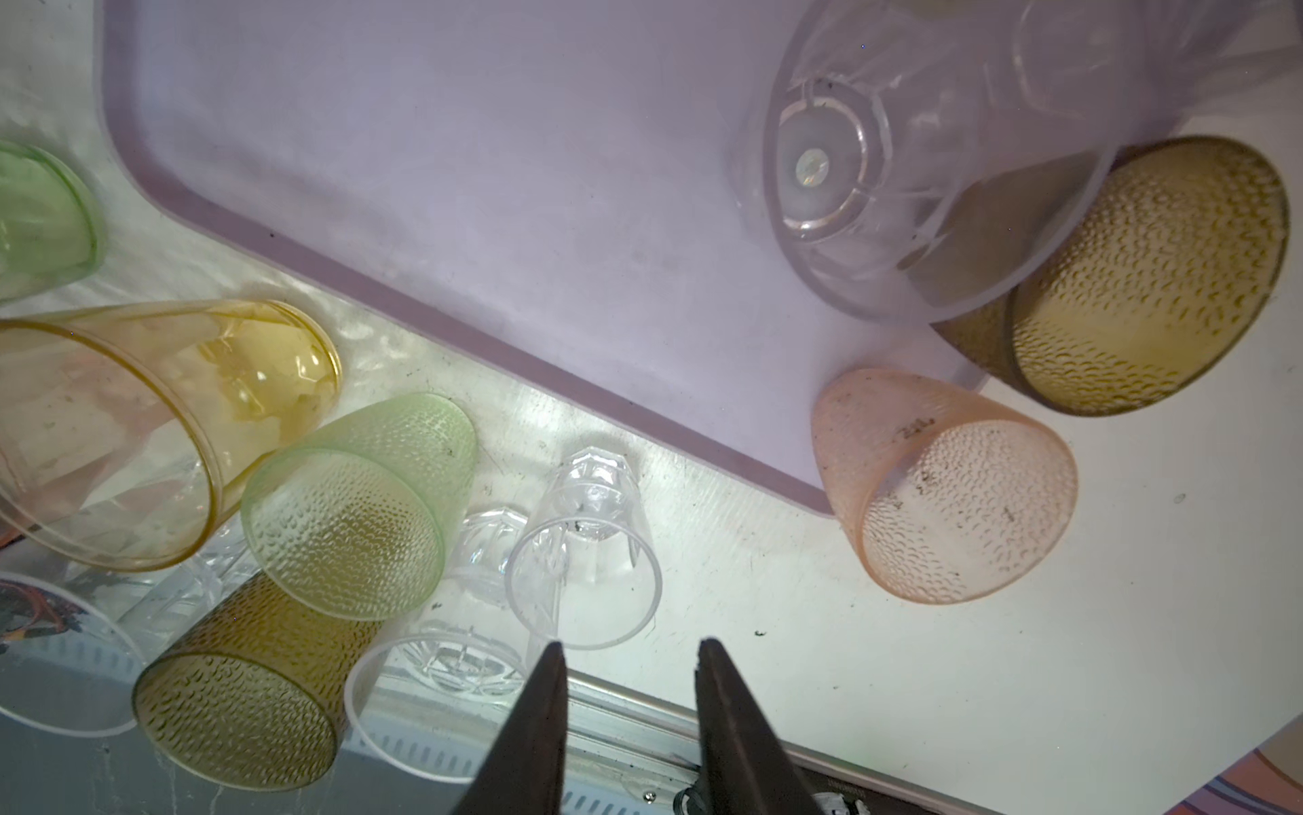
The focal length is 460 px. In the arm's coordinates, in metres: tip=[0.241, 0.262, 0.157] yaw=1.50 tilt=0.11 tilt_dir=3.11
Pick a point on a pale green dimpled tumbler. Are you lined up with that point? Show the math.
Pale green dimpled tumbler: pixel (355, 502)
Where the gripper would land: (636, 410)
Gap right in the picture ~ -0.104 m
Gap up in the picture ~ -0.009 m
Picture right, in the arm's axes = (cos(yaw), sin(yaw)) = (cos(1.50), sin(1.50)) = (0.071, 0.997)
Picture up, in the arm's axes = (-sin(yaw), cos(yaw)) = (-0.997, 0.071)
Move = gap right * picture right + gap up * picture up = -0.104 * (0.071, 0.997) + (-0.009) * (-0.997, 0.071) = (0.002, -0.104) m
Target = tip + move = (0.241, 0.262) + (0.002, -0.104) = (0.243, 0.158) m
Distance to move = sqrt(0.002**2 + (-0.104)**2) = 0.104 m
Lined up (within 0.02 m)? 0.104 >= 0.02, so no
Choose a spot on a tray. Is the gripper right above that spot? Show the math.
Tray: pixel (472, 162)
Where the gripper would land: (636, 410)
Gap right in the picture ~ -0.068 m
Gap up in the picture ~ 0.103 m
Picture right, in the arm's axes = (cos(yaw), sin(yaw)) = (cos(1.50), sin(1.50)) = (0.071, 0.997)
Picture up, in the arm's axes = (-sin(yaw), cos(yaw)) = (-0.997, 0.071)
Move = gap right * picture right + gap up * picture up = -0.068 * (0.071, 0.997) + 0.103 * (-0.997, 0.071) = (-0.108, -0.060) m
Target = tip + move = (0.241, 0.262) + (-0.108, -0.060) = (0.133, 0.202) m
Distance to move = sqrt((-0.108)**2 + (-0.060)**2) = 0.124 m
Lined up (within 0.02 m)? 0.124 >= 0.02, so no
